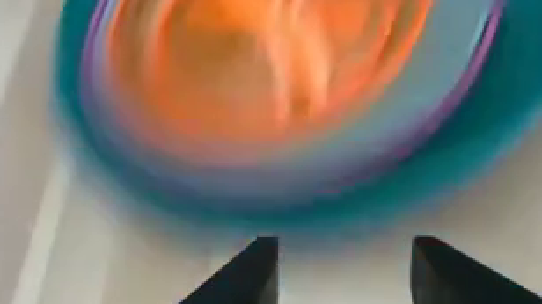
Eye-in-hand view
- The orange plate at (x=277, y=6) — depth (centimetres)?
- 27.8 centimetres.
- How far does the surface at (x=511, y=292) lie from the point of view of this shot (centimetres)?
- 7.9 centimetres.
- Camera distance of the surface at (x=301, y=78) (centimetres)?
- 25.6 centimetres.
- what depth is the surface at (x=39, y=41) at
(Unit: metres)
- 0.342 metres.
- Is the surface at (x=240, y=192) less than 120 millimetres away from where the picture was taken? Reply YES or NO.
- NO.
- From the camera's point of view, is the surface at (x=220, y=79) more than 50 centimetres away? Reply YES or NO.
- NO.
